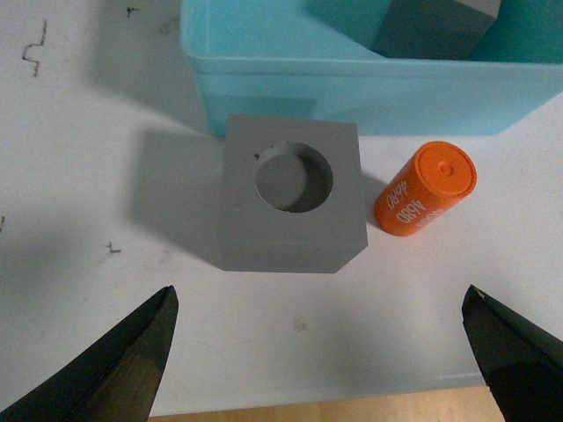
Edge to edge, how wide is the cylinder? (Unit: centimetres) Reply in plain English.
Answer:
Best guess: 4.3 centimeters.
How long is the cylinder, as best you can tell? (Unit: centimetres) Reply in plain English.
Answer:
It's 8.5 centimeters long.
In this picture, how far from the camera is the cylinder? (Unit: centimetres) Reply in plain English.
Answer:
Approximately 23.2 centimeters.
